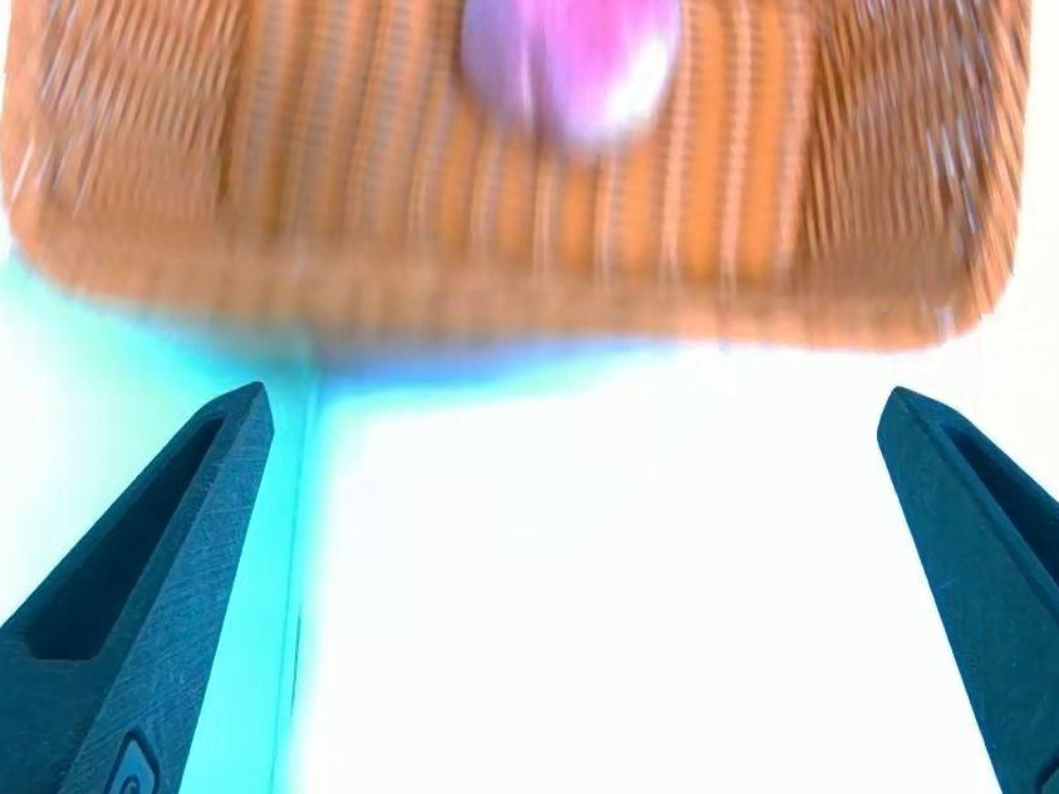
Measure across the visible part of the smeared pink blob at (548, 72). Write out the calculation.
Physical size ≈ 8.0 cm
Edge pixels: (465, 72), (671, 72)
Apparent size = 671 - 465 = 206 px
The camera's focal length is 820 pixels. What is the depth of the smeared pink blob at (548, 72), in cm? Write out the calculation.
Depth = focal length · physical size / apparent size = 820 · 8.0 / 206 = 31.8 cm
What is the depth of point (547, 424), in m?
0.323
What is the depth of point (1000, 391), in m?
0.326
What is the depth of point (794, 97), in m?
0.321
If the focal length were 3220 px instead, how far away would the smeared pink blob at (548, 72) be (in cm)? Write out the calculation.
Depth = focal length · physical size / apparent size = 3220 · 8.0 / 206 = 125.0 cm
